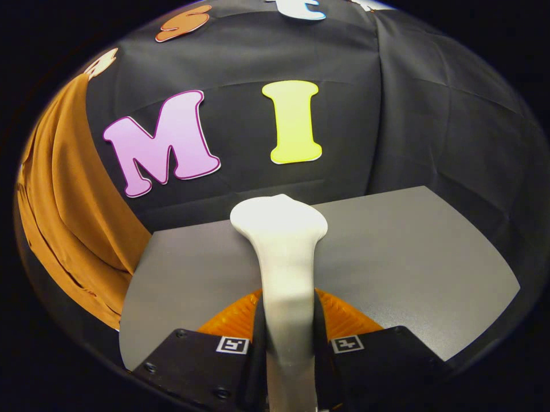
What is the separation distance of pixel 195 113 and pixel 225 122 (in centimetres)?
9.9

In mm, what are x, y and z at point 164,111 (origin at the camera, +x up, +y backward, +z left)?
(315, -403, 325)

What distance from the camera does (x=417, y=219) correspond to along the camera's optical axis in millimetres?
199

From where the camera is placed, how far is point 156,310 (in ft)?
0.459

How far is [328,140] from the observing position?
1.903ft

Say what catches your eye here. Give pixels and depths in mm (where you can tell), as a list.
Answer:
- white garment steamer [284,257]
- grey table [407,257]: 160 mm
- orange-brown garment [71,217]

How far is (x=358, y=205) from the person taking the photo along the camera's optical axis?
0.792ft

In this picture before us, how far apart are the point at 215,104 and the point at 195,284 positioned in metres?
0.514

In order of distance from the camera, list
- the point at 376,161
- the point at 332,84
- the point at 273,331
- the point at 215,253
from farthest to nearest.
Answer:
the point at 376,161 → the point at 332,84 → the point at 215,253 → the point at 273,331

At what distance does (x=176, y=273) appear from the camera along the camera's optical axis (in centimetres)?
18.6

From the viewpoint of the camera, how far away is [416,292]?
12.4cm

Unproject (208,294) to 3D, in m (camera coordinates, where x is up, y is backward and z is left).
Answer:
(-0.100, -0.158, 0.068)

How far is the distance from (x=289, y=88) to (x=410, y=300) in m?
0.617

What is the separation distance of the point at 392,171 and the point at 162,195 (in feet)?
2.764

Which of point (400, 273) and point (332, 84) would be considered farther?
point (332, 84)

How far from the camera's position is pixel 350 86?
471 mm

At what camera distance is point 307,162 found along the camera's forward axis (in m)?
0.613

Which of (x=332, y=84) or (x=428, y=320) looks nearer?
(x=428, y=320)
